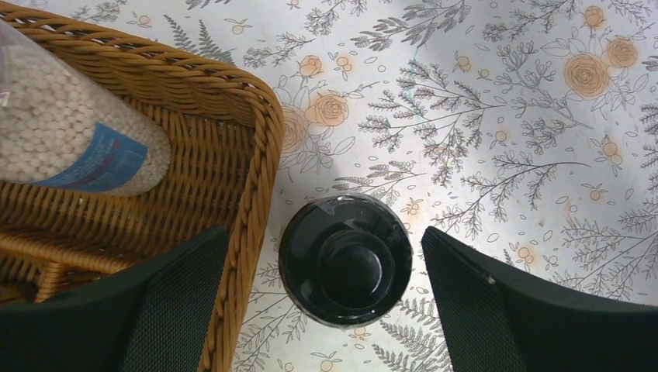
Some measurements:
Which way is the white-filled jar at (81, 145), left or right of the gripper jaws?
left
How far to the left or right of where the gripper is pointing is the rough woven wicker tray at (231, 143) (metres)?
left 0.070 metres
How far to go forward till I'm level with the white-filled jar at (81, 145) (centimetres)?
approx. 2.7 centimetres
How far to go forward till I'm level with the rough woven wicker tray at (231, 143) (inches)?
approx. 3.9 inches
